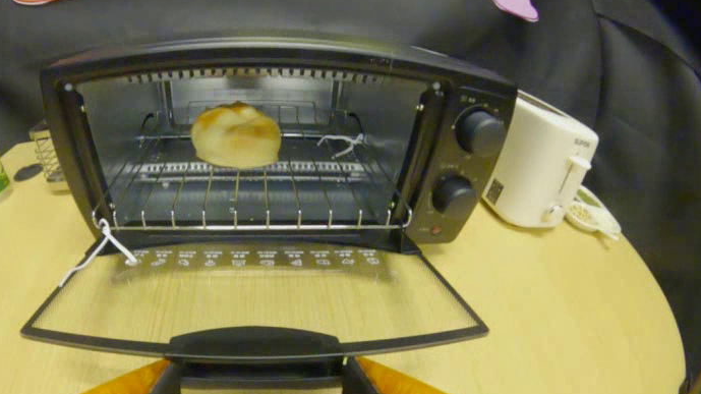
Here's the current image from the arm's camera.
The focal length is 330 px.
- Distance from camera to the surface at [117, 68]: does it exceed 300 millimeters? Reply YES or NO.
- NO
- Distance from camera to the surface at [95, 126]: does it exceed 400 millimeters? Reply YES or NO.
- NO
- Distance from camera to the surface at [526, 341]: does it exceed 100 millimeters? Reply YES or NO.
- YES
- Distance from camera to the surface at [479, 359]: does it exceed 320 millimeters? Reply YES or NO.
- NO
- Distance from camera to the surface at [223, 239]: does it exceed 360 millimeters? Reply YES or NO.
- NO
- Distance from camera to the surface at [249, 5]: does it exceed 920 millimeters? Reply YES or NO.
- NO
